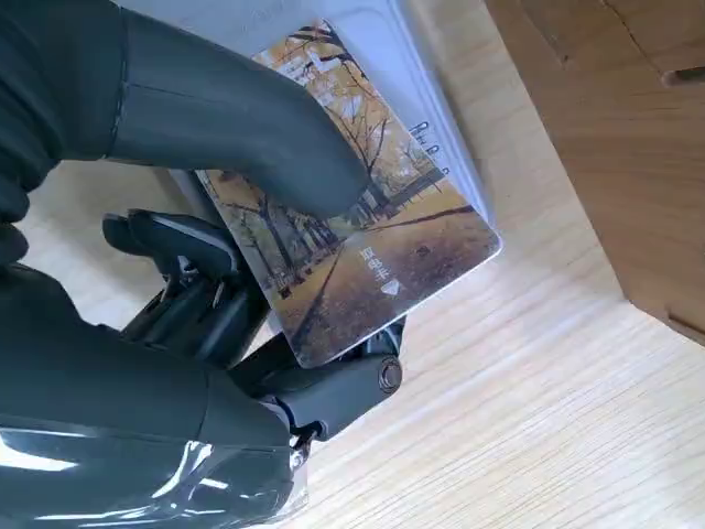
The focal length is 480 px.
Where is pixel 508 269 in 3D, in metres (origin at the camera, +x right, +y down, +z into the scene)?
(0.066, 0.002, 0.200)

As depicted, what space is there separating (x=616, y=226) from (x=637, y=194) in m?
0.025

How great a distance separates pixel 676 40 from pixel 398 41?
94 mm

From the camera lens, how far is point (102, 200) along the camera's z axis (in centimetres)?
18.9

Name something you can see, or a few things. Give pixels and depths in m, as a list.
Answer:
- wooden organizer (682, 143): 0.133 m
- light wooden table (550, 420): 0.221 m

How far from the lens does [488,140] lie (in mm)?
191

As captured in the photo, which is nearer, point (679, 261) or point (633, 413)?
point (679, 261)

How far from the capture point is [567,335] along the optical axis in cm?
21.1

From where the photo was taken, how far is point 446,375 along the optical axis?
0.683 feet

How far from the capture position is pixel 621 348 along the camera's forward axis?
0.217 m

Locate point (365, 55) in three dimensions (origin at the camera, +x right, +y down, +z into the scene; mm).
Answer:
(5, -78, 178)

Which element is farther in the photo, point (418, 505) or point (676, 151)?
point (418, 505)

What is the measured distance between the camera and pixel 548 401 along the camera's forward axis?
0.218m

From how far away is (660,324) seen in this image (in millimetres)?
216

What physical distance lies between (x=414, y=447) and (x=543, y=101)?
159 mm

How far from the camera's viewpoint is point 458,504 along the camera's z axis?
0.226m

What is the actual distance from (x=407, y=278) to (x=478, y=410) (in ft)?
0.391
